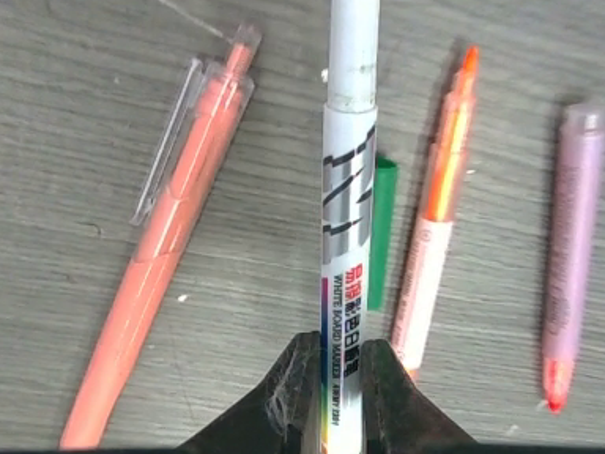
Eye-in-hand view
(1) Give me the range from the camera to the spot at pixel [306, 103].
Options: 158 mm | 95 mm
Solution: 158 mm
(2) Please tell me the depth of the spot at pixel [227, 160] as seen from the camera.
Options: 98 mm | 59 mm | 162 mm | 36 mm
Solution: 162 mm
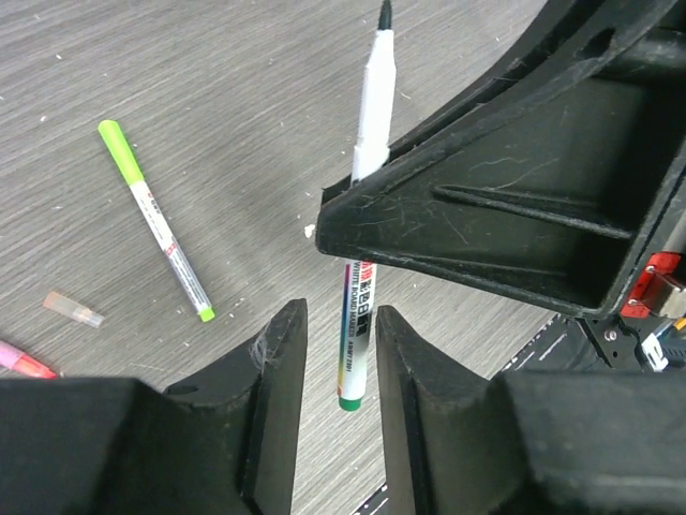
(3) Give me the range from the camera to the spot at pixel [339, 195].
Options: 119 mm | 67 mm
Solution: 119 mm
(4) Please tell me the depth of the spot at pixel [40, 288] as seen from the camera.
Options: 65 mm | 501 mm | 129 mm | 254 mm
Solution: 254 mm
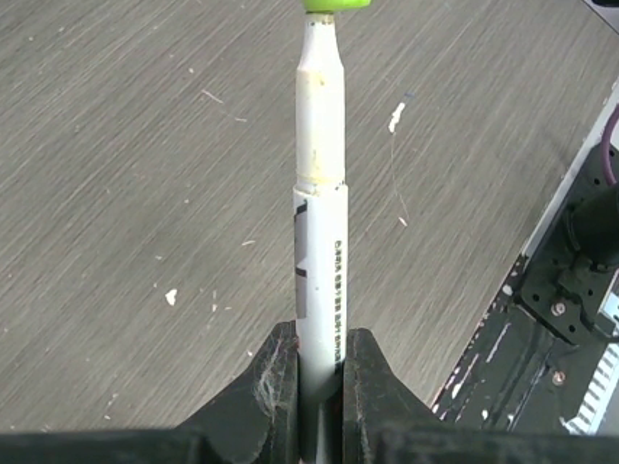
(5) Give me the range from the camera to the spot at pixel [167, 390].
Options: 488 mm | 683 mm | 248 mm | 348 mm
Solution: 348 mm
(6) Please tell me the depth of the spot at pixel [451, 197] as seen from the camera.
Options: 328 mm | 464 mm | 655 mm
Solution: 464 mm
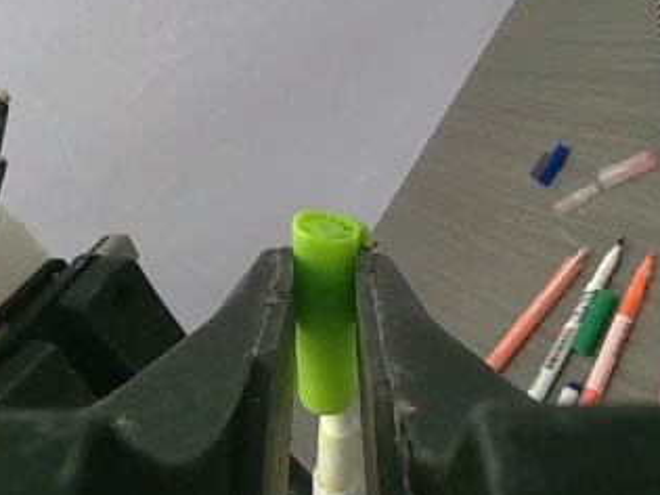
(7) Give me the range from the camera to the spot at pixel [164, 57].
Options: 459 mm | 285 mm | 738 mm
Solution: 738 mm
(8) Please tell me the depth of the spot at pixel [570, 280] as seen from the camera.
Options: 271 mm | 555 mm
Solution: 555 mm
